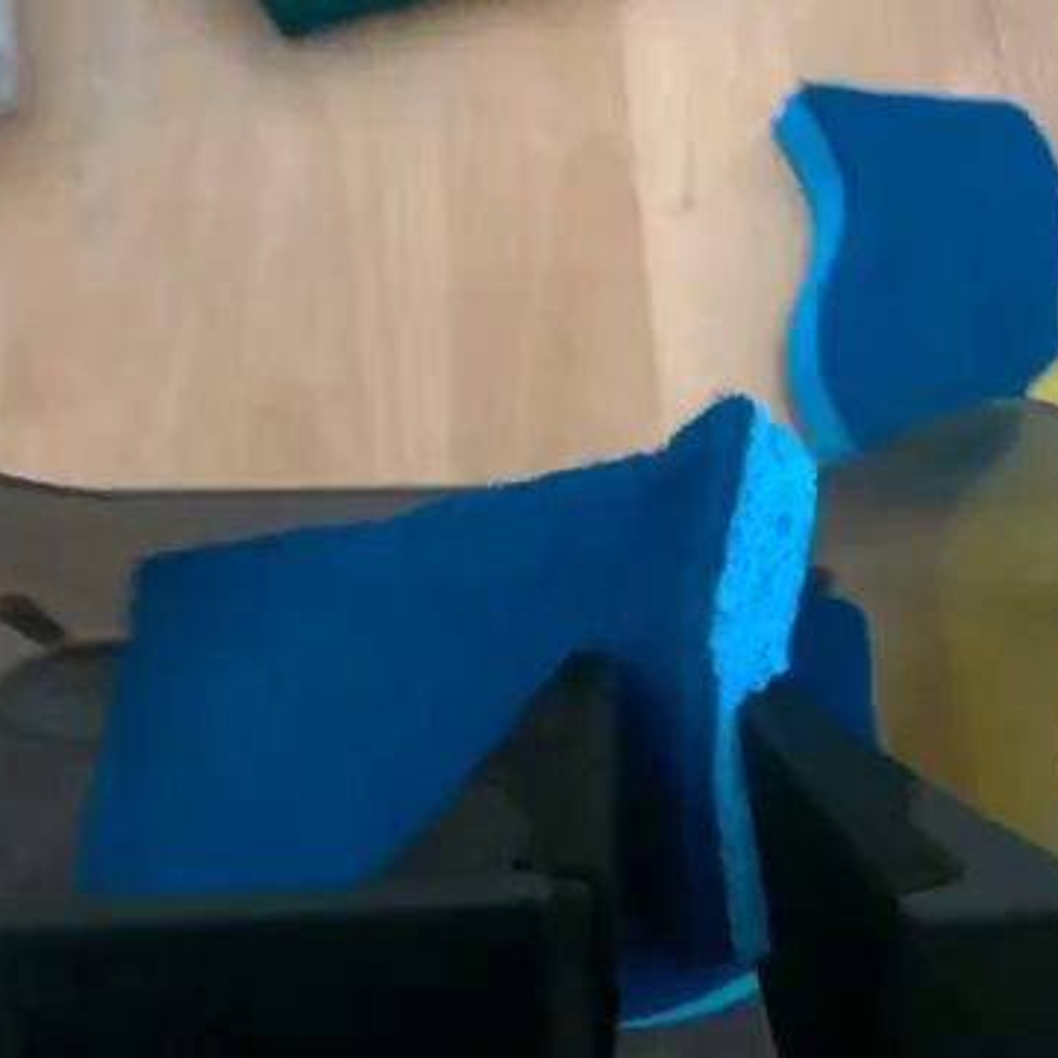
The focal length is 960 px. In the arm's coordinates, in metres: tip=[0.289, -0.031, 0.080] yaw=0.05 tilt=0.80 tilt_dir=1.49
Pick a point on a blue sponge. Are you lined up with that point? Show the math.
Blue sponge: at (521, 662)
Going straight down, the gripper lands at: (677, 699)
Error right in the image ≈ -0.018 m
Error up in the image ≈ 0.004 m
Image right, in the arm's axes = (cos(yaw), sin(yaw)) = (cos(0.05), sin(0.05)) = (0.999, 0.050)
Image up, in the arm's axes = (-sin(yaw), cos(yaw)) = (-0.050, 0.999)
Move = error right × image right + error up × image up = -0.018 × (0.999, 0.050) + 0.004 × (-0.050, 0.999) = (-0.018, 0.003) m
New position = tip + move = (0.289, -0.031) + (-0.018, 0.003) = (0.271, -0.028) m
Length of the move = √((-0.018)² + 0.003²) = 0.018 m
Lined up (within 0.02 m)? 0.018 < 0.02, so yes
